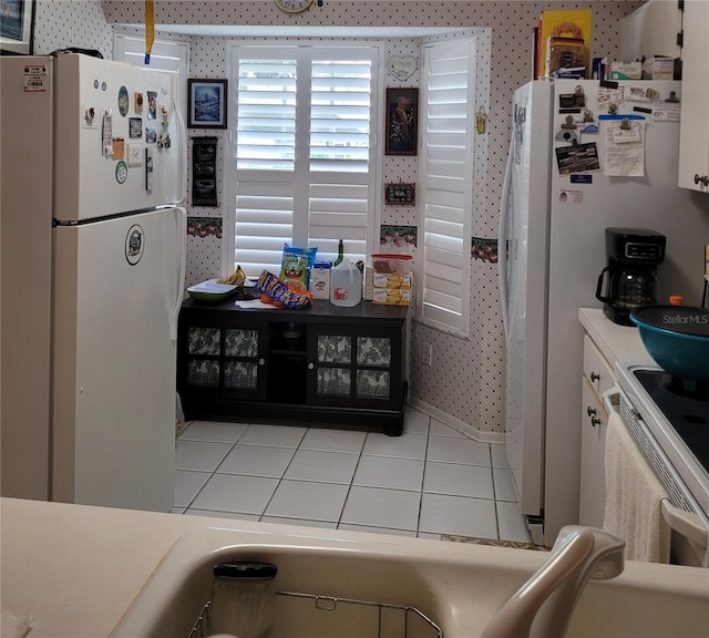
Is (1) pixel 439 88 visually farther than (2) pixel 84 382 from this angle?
Yes

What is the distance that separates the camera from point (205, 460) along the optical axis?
3732 mm

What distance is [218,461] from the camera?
3.72m

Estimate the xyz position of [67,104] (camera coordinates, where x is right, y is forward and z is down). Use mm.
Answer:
(-854, 2197, -637)

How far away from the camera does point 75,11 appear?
3688 millimetres

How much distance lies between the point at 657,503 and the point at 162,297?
2035mm

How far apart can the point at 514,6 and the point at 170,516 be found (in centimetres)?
342

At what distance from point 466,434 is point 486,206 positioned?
1.25 m

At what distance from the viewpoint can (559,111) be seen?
2.77m

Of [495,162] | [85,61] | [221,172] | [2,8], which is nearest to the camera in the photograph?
[85,61]

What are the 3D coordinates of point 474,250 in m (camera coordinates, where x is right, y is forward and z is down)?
(0.65, 3.99, -0.37)

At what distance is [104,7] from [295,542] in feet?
12.5

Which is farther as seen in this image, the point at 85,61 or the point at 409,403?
the point at 409,403

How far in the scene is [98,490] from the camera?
2.49 m

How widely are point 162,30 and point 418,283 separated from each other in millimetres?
2081

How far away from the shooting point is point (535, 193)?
2818mm

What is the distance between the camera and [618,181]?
110 inches

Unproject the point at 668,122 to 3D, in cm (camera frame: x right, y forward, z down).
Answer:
(116, 274, -73)

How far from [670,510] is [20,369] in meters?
1.90

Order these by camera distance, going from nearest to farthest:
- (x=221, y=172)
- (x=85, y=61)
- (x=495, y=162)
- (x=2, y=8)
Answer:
1. (x=85, y=61)
2. (x=2, y=8)
3. (x=495, y=162)
4. (x=221, y=172)

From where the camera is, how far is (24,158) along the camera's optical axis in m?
2.22

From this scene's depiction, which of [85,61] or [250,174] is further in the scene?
[250,174]

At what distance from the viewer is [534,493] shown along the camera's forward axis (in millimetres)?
3000
